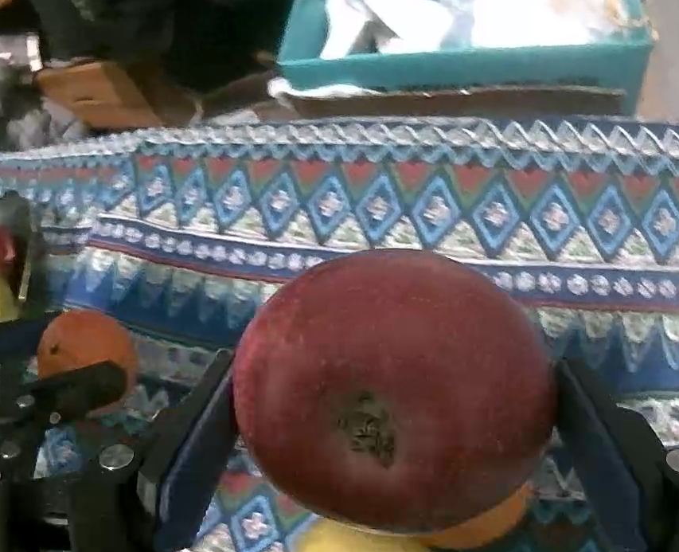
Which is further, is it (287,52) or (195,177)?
(287,52)

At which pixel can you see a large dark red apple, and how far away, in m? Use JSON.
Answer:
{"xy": [392, 392], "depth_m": 0.085}

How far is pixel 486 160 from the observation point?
29.5 cm

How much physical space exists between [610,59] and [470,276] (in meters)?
0.380

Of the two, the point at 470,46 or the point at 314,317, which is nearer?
the point at 314,317

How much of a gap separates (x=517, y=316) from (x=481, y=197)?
8.39 inches

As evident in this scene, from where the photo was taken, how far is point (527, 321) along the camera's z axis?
0.315 feet

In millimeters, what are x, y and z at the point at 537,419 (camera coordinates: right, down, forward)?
(38, 29, 89)

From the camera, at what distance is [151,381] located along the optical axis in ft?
1.008

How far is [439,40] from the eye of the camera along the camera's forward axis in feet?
1.441

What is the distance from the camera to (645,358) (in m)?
0.236

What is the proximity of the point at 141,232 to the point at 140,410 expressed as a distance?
13.2 centimetres

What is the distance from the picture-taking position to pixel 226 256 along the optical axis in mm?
336

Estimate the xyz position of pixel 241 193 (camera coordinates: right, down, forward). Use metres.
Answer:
(-0.071, -0.059, 0.347)

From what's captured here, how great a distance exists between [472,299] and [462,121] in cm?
25.4

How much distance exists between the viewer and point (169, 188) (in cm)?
36.5

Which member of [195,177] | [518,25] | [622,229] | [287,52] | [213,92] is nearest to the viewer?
[622,229]

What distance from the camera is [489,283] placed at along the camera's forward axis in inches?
3.96
